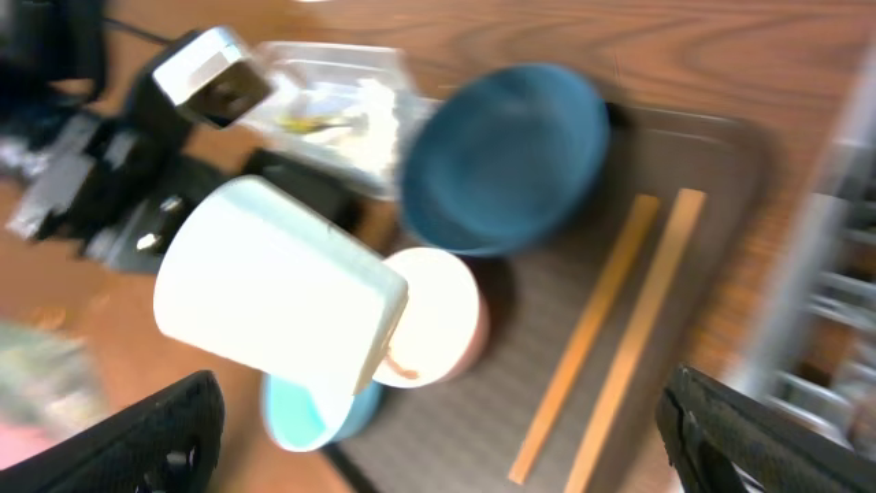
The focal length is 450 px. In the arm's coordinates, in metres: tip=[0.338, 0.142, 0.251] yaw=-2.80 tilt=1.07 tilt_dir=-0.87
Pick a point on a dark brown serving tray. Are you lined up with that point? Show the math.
Dark brown serving tray: at (435, 445)
Where the gripper would land if lowered vertically: (650, 475)
Error right in the image ≈ -0.158 m
Error up in the image ≈ 0.027 m
Image right, in the arm's axes = (cos(yaw), sin(yaw)) = (cos(-2.80), sin(-2.80)) = (-0.942, -0.335)
Image up, in the arm's axes = (-sin(yaw), cos(yaw)) = (0.335, -0.942)
Move = error right * image right + error up * image up = -0.158 * (-0.942, -0.335) + 0.027 * (0.335, -0.942) = (0.158, 0.027) m
Target = tip + move = (0.338, 0.142) + (0.158, 0.027) = (0.496, 0.169) m
Distance to move = sqrt(0.158^2 + 0.027^2) = 0.160 m
Lined up (within 0.02 m)? 0.160 >= 0.02, so no
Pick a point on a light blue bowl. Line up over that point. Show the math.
Light blue bowl: at (311, 418)
Where the gripper would land if lowered vertically: (650, 475)
Error right in the image ≈ -0.292 m
Error up in the image ≈ 0.056 m
Image right, in the arm's axes = (cos(yaw), sin(yaw)) = (cos(-2.80), sin(-2.80)) = (-0.942, -0.335)
Image up, in the arm's axes = (-sin(yaw), cos(yaw)) = (0.335, -0.942)
Move = error right * image right + error up * image up = -0.292 * (-0.942, -0.335) + 0.056 * (0.335, -0.942) = (0.294, 0.045) m
Target = tip + move = (0.338, 0.142) + (0.294, 0.045) = (0.632, 0.187) m
Distance to move = sqrt(0.294^2 + 0.045^2) = 0.297 m
Already lined up (within 0.02 m)? 0.297 >= 0.02, so no
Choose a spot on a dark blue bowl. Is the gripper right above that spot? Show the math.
Dark blue bowl: at (507, 155)
Where the gripper would land if lowered vertically: (650, 475)
Error right in the image ≈ -0.069 m
Error up in the image ≈ 0.290 m
Image right, in the arm's axes = (cos(yaw), sin(yaw)) = (cos(-2.80), sin(-2.80)) = (-0.942, -0.335)
Image up, in the arm's axes = (-sin(yaw), cos(yaw)) = (0.335, -0.942)
Move = error right * image right + error up * image up = -0.069 * (-0.942, -0.335) + 0.290 * (0.335, -0.942) = (0.162, -0.250) m
Target = tip + move = (0.338, 0.142) + (0.162, -0.250) = (0.500, -0.108) m
Distance to move = sqrt(0.162^2 + (-0.250)^2) = 0.298 m
Lined up (within 0.02 m)? 0.298 >= 0.02, so no
